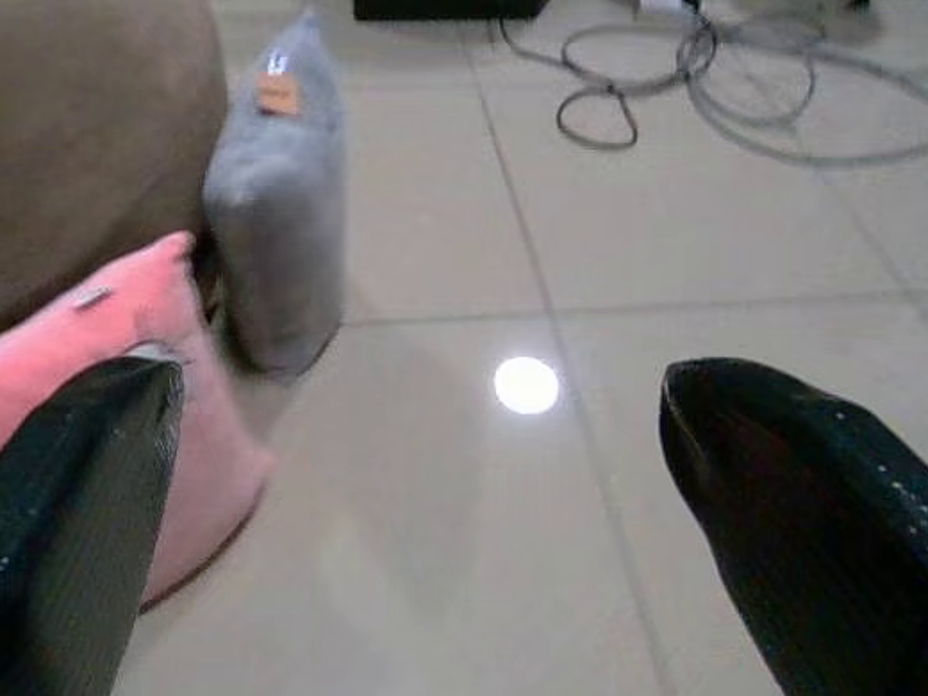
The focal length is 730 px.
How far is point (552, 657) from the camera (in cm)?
73.9
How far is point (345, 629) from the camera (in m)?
0.75
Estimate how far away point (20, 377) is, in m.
0.51
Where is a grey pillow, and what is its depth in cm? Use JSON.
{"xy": [275, 204], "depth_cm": 64.5}
